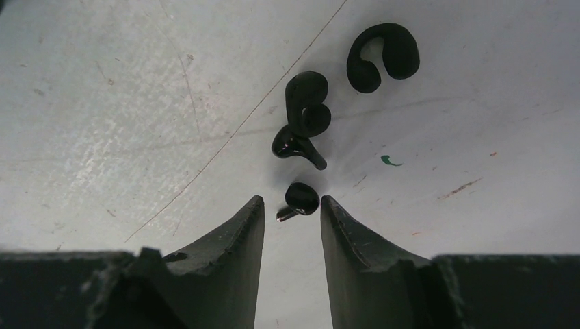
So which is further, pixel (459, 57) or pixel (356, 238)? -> pixel (459, 57)
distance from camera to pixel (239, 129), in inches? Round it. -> around 5 inches
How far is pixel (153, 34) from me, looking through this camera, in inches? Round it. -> around 4 inches
